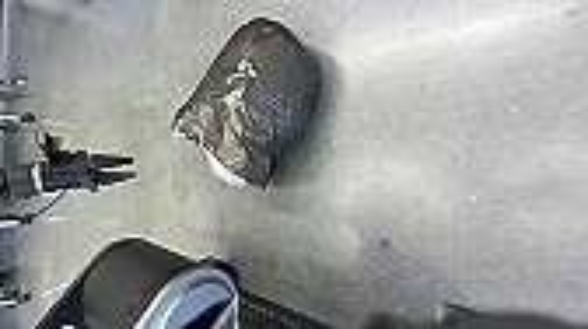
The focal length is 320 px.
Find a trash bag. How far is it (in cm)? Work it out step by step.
Pixel: (264, 106)
Edge pixels: (211, 163), (296, 43)
Size in pixels = √((296 − 211)² + (163 − 43)²) = 147 px
Actual size ≈ 29.5 cm
Distance = focal length × actual size ÷ size in pixels = 320 × 29.5 ÷ 147 = 64.2 cm
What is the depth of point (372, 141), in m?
0.640
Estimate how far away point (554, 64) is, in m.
0.478
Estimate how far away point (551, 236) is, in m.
0.472
